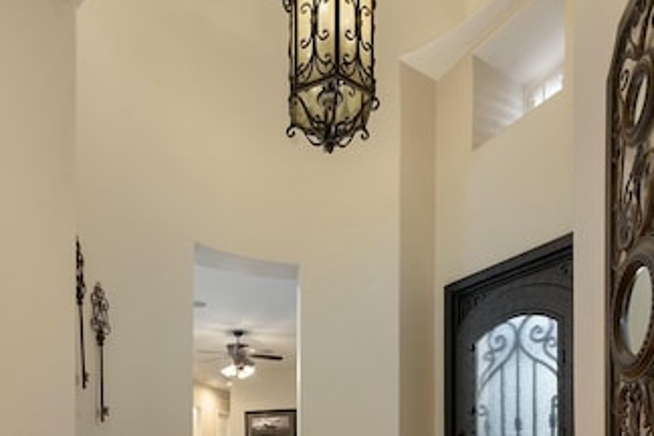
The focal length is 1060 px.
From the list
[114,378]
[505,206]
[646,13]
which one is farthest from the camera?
[505,206]

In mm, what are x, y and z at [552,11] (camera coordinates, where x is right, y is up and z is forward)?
(1329, 1225, 6336)

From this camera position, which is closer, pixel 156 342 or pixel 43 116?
pixel 43 116

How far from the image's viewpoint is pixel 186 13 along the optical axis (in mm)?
6633

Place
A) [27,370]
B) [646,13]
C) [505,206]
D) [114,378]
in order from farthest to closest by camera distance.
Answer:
[505,206]
[114,378]
[27,370]
[646,13]

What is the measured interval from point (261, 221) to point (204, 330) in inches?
234

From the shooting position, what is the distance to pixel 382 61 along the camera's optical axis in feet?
24.3

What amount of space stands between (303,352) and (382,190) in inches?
49.3

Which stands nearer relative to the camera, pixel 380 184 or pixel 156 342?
pixel 156 342

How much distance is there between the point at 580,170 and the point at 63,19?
4.89 ft

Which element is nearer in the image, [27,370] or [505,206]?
[27,370]

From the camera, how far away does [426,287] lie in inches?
294

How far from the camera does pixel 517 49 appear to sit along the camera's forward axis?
22.7 ft

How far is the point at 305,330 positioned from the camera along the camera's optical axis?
293 inches

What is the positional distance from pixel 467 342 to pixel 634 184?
526cm

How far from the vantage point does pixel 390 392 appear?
7.22 metres

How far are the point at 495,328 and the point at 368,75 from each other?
2.31 meters

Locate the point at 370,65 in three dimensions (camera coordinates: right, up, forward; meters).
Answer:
(0.21, 0.74, 5.14)

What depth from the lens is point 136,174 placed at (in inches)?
231

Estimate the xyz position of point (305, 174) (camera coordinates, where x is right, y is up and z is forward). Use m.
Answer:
(-0.15, 0.30, 7.41)

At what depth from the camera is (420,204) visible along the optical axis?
24.7 feet

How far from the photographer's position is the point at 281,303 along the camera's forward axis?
10648 mm

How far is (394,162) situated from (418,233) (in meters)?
0.52
